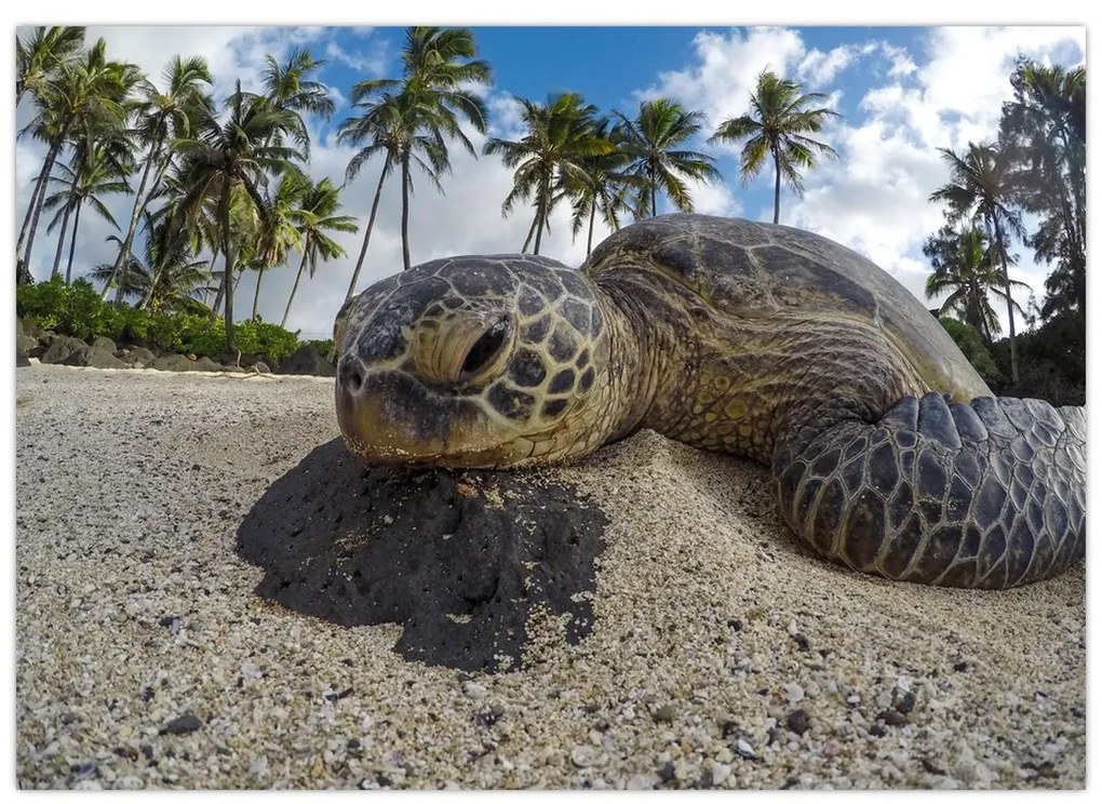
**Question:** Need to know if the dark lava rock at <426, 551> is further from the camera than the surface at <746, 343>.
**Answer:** no

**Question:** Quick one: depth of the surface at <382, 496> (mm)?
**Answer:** 584 millimetres

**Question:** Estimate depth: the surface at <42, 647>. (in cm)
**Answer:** 48.8 centimetres

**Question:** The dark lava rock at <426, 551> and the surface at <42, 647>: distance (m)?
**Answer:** 0.209 metres

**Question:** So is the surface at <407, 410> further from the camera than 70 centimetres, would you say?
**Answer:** no

